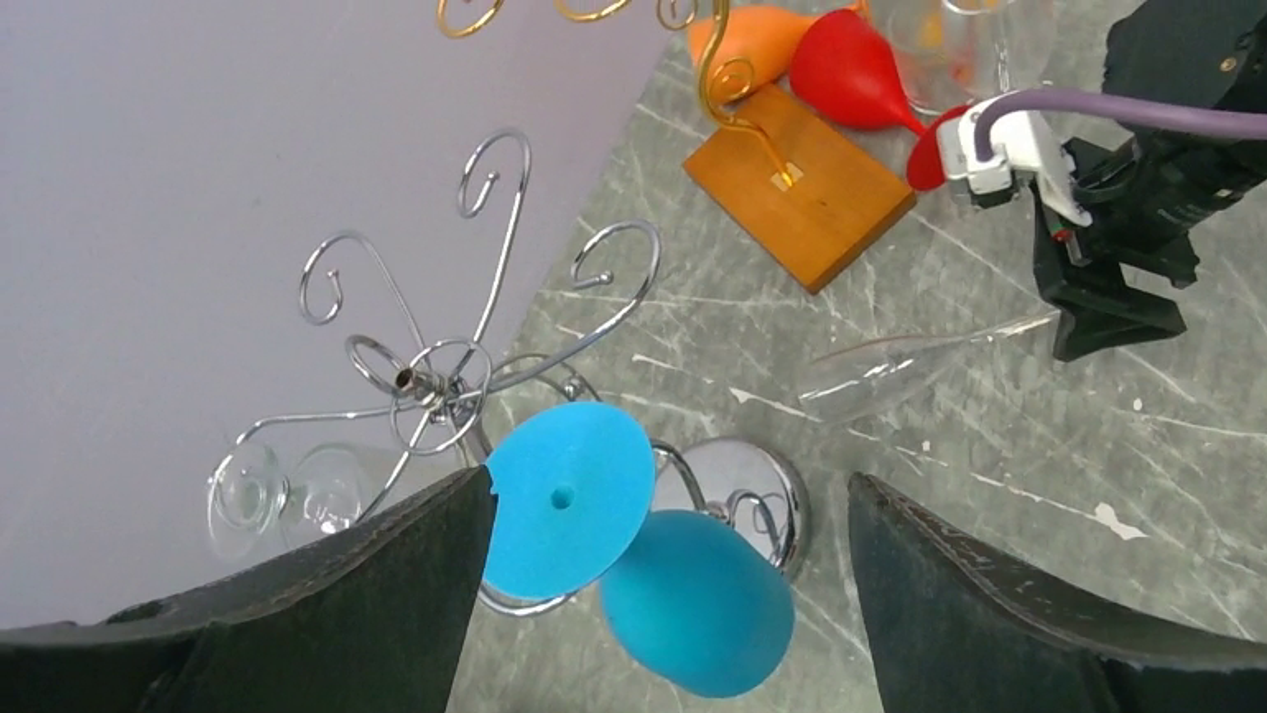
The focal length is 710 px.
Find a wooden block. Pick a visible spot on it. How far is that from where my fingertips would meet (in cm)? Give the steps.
Where the fingertips would meet: pixel (666, 483), depth ≈ 14.9 cm
Wooden block: pixel (816, 221), depth ≈ 62.3 cm
Ahead = object depth − fingertip depth = 62.3 − 14.9 = 47.4 cm
Right of the fingertips ≈ 11.2 cm
Down from the fingertips ≈ -17.4 cm
Distance = √(ahead² + right² + down²) = √(47.4² + 11.2² + (-17.4)²) = 51.7 cm
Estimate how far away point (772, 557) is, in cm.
54.3
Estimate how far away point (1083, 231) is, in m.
0.362
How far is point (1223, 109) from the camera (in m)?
0.265
